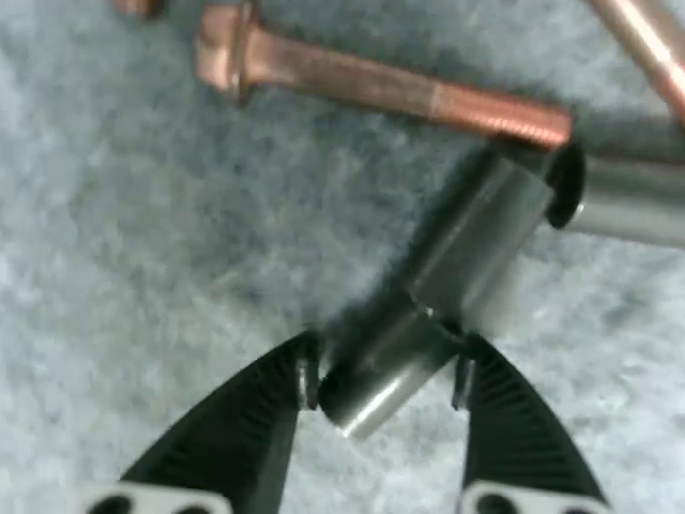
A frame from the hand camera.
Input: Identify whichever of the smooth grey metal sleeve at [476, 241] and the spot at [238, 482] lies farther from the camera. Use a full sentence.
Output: Of the smooth grey metal sleeve at [476, 241] and the spot at [238, 482], the one sitting further away is the smooth grey metal sleeve at [476, 241].
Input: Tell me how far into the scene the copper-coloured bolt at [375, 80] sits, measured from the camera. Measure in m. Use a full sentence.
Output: In camera coordinates, the copper-coloured bolt at [375, 80] has a depth of 0.096 m.
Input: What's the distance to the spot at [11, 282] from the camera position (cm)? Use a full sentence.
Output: Measured from the camera, the spot at [11, 282] is 11.5 cm away.
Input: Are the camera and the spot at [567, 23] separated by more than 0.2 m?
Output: no
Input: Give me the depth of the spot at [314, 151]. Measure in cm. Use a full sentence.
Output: Along the camera's viewing axis, the spot at [314, 151] is 10.6 cm out.
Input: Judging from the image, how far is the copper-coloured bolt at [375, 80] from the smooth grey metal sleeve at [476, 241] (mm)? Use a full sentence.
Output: Measured point to point, the copper-coloured bolt at [375, 80] and the smooth grey metal sleeve at [476, 241] are 39 mm apart.
